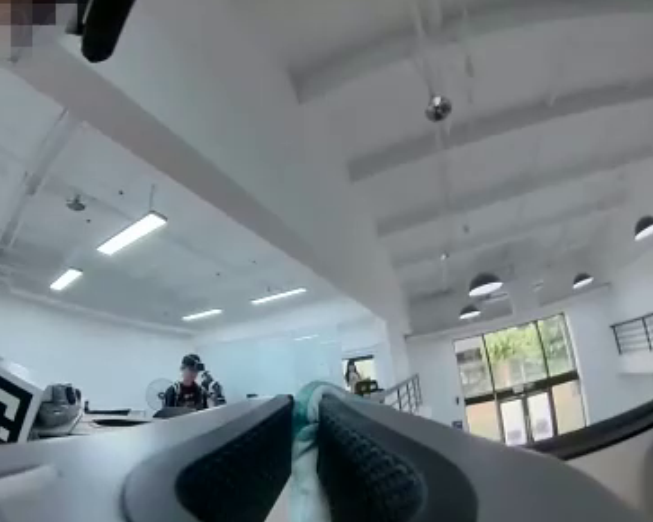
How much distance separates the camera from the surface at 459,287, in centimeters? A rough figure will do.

720 cm

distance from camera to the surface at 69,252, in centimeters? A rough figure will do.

390 cm

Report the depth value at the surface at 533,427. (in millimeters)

5664 mm

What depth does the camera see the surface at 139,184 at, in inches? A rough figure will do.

118 in

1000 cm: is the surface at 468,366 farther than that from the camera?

no

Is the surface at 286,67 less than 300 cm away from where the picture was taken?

yes

